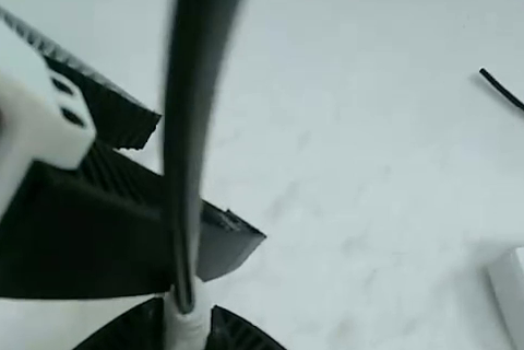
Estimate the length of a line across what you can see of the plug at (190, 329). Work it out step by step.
Physical size ~ 1.1 cm
Edge pixels: (165, 328), (208, 331)
Size in pixels = sqrt((208 - 165)**2 + (331 - 328)**2) = 43 px
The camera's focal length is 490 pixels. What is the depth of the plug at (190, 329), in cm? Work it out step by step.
Distance = focal length * physical size / size in pixels = 490 * 1.1 / 43 = 12.5 cm
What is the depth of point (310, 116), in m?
0.283
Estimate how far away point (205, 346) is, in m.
0.123
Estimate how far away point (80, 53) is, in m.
0.322
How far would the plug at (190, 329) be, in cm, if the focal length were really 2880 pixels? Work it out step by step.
Distance = focal length * physical size / size in pixels = 2880 * 1.1 / 43 = 73.7 cm
